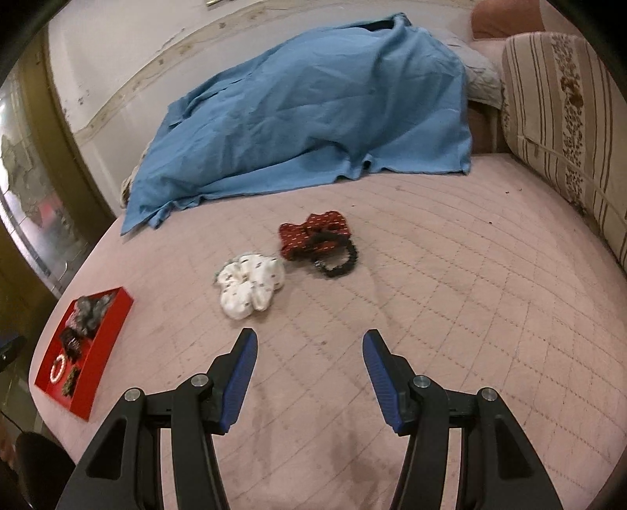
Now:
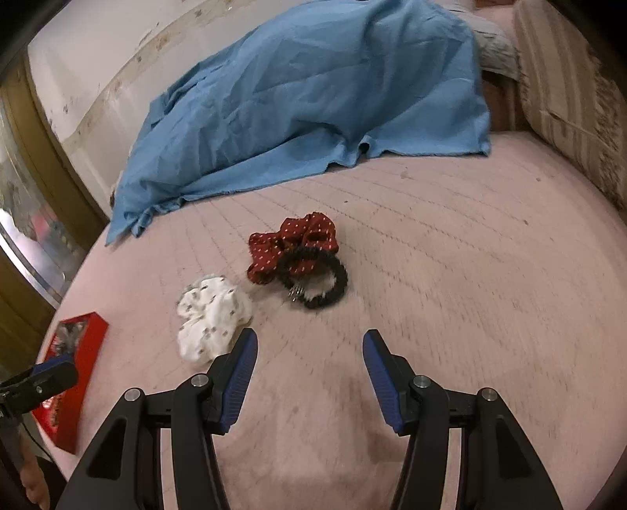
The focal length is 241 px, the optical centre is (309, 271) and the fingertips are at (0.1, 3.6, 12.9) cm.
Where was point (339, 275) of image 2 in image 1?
[351, 254]
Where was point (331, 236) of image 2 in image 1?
[346, 227]
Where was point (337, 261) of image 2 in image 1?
[350, 243]
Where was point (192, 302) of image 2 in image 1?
[233, 272]
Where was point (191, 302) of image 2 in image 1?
[232, 272]
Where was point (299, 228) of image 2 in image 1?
[320, 221]
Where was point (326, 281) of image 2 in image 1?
[341, 258]
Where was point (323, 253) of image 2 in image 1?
[342, 236]
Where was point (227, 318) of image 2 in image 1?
[269, 279]
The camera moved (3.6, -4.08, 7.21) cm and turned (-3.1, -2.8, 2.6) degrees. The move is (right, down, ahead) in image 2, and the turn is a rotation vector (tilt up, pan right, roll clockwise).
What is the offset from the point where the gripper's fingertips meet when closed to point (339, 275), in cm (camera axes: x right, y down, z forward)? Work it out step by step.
Same point in image 1: (351, 254)
Lens distortion: small
With the camera's turn undone = (351, 254) rotated by (3.1, 2.8, -2.6) degrees = (362, 238)
Parallax in y = 238 − 275 = -37 px
Pixels from centre = 238 − 271 = -33 px
Depth = (focal length × move down − pixels from centre × move ahead) / parallax = (241 × (-4.08) − (-33) × 7.21) / (-37) = (-983.28 − (-237.93)) / (-37) = -745.35 / (-37) = 20.1 cm
Right of the camera = (x − centre x) × depth / focal length = (339 − 309) × 20.1 / 241 = 2.5 cm
Down from the camera = (y − centre y) × depth / focal length = (275 − 271) × 20.1 / 241 = 0.3 cm
Offset = (right, down, depth) − fingertips = (2.5, 0.3, 20.1) − (0.1, 3.6, 12.9) = (2.4, -3.3, 7.2) cm
Would the fingertips close on that exact spot? no
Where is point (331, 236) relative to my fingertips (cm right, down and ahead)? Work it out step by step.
Same point in image 1: (346, 227)
Lens distortion: small
With the camera's turn undone = (346, 227) rotated by (3.1, 2.8, -2.6) degrees = (356, 211)
Parallax in x = 356 − 331 = 25 px
Pixels from centre = 356 − 309 = 47 px
Depth = (focal length × move right − pixels from centre × move ahead) / parallax = (241 × 3.6 − 47 × 7.21) / 25 = (867.6 − 338.87) / 25 = 528.73 / 25 = 21.1 cm
Right of the camera = (x − centre x) × depth / focal length = (331 − 309) × 21.1 / 241 = 1.9 cm
Down from the camera = (y − centre y) × depth / focal length = (236 − 271) × 21.1 / 241 = -3.1 cm
Offset = (right, down, depth) − fingertips = (1.9, -3.1, 21.1) − (0.1, 3.6, 12.9) = (1.8, -6.7, 8.2) cm
Would the fingertips close on that exact spot? no
